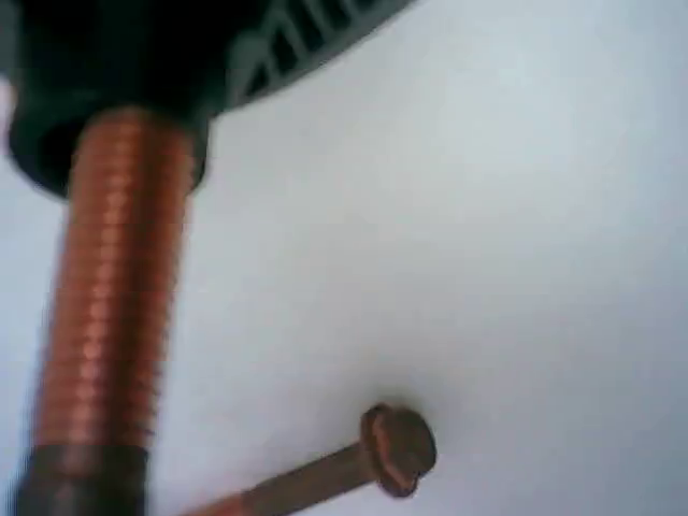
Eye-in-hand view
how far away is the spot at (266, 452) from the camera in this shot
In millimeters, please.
171 millimeters.
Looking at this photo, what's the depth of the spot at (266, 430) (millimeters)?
Around 172 millimeters.
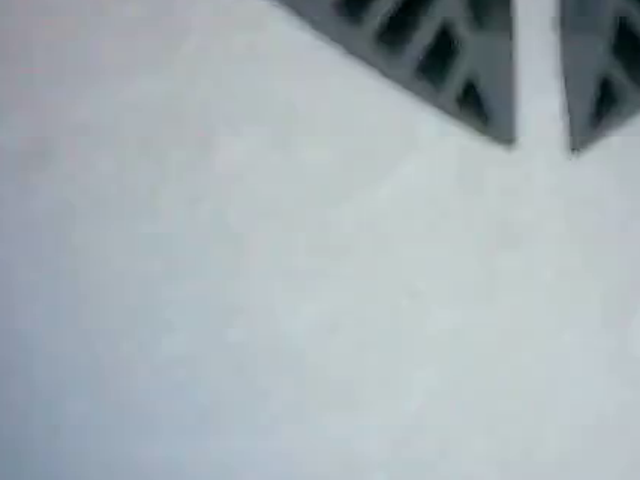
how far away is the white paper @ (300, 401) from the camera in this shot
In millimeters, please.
186 millimeters.
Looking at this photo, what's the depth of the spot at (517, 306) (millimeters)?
Around 201 millimeters.
